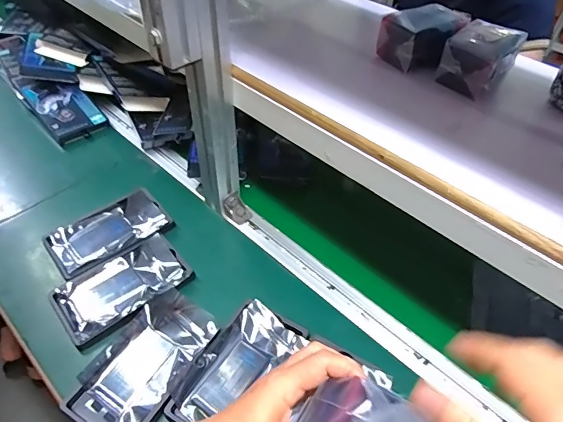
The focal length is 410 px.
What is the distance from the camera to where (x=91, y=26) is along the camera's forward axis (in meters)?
0.817

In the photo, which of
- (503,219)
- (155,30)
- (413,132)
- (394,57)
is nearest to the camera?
(503,219)

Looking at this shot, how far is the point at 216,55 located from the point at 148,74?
0.348 metres

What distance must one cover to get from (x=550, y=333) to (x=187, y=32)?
543mm

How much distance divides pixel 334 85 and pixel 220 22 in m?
0.178

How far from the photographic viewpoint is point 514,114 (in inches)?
19.03

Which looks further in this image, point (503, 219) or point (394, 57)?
point (394, 57)

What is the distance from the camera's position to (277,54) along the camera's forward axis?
52.8cm

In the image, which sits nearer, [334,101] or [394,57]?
[394,57]

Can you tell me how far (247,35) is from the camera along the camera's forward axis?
50.9 centimetres

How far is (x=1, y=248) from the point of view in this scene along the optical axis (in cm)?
58.1

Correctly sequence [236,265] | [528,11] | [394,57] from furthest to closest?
[528,11]
[236,265]
[394,57]

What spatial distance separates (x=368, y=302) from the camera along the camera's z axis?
0.546 meters

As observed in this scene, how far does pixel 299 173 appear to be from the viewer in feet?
2.289

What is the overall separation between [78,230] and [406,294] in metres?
0.510

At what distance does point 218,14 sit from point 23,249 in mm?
409

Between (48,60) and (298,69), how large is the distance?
0.517 metres

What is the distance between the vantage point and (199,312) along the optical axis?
19.93 inches

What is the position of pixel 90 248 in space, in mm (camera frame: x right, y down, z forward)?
(-261, 52, 571)

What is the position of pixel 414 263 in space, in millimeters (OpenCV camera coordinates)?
(218, 86, 678)

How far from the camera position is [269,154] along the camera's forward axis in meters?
0.694

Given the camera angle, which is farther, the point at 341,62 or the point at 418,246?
the point at 418,246

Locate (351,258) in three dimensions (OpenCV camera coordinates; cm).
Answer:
(12.0, 8.2, 70.5)
